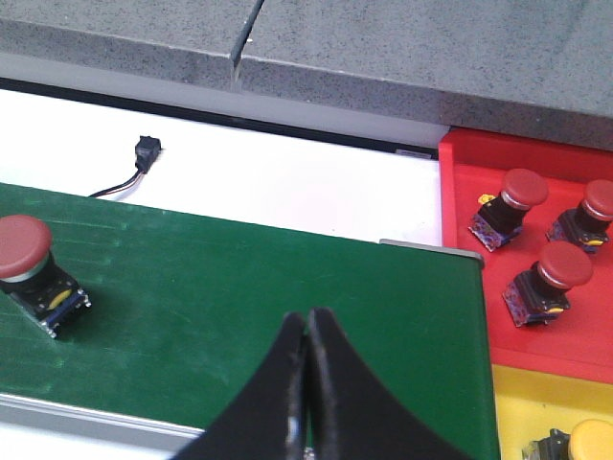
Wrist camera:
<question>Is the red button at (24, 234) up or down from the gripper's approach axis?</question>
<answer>down</answer>
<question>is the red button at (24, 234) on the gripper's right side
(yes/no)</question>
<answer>No.</answer>
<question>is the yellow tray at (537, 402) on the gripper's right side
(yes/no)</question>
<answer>Yes.</answer>
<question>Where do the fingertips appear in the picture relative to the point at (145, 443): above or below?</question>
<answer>Above.</answer>
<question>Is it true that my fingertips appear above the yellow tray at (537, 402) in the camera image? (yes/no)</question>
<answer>Yes.</answer>
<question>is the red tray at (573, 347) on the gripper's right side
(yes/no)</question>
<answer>Yes.</answer>
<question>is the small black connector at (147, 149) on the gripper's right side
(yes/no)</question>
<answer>No.</answer>
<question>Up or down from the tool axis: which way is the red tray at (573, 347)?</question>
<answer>down</answer>
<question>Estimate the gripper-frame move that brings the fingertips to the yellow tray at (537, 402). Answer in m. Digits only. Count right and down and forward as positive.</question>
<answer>0.171, 0.184, 0.189</answer>
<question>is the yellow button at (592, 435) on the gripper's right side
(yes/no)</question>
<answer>Yes.</answer>
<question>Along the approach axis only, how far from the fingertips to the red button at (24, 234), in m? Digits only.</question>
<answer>0.135</answer>
